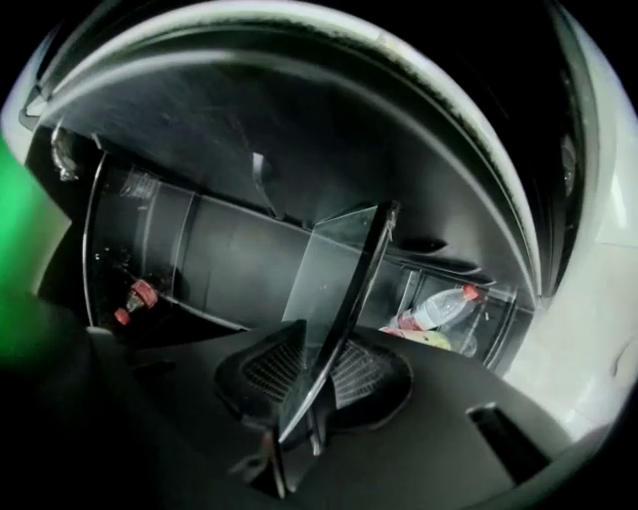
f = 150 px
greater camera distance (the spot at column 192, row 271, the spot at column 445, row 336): the spot at column 192, row 271
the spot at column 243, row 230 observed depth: 0.313 metres
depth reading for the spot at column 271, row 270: 0.334 metres
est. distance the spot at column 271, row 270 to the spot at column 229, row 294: 0.119 metres
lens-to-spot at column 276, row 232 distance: 0.329 metres
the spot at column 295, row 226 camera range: 0.336 metres
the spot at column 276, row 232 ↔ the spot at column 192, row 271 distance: 0.227 metres
